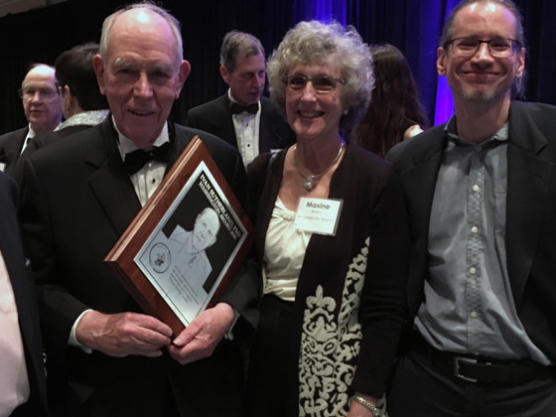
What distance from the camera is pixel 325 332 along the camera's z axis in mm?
1552

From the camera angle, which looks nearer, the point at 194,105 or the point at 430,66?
the point at 430,66

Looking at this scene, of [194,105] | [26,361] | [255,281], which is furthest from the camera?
[194,105]

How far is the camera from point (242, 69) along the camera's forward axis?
12.6 ft

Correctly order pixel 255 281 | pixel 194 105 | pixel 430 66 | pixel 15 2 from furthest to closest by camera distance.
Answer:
1. pixel 15 2
2. pixel 194 105
3. pixel 430 66
4. pixel 255 281

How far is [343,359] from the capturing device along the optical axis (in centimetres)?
157

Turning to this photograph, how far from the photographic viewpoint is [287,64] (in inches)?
64.8

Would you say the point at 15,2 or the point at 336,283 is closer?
the point at 336,283

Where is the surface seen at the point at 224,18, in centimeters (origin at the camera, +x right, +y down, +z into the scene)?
(-63, -226, 749)

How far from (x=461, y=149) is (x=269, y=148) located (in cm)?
232

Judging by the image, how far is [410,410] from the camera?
1.61m

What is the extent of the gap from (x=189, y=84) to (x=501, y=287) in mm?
7029

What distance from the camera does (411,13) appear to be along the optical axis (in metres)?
5.51

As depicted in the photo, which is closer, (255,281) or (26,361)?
(26,361)

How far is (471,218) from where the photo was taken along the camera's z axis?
1579 mm

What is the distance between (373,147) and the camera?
2.59 metres

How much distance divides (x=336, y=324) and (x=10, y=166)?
2.47 metres

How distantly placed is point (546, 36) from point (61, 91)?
354cm

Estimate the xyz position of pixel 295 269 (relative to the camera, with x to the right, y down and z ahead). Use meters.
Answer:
(0.04, 0.16, 1.60)

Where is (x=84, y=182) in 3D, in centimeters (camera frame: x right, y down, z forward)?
(-45, -6, 144)

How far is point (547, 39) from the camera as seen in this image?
465 centimetres

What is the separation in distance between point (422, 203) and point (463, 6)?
510mm

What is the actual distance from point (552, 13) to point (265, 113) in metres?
2.32
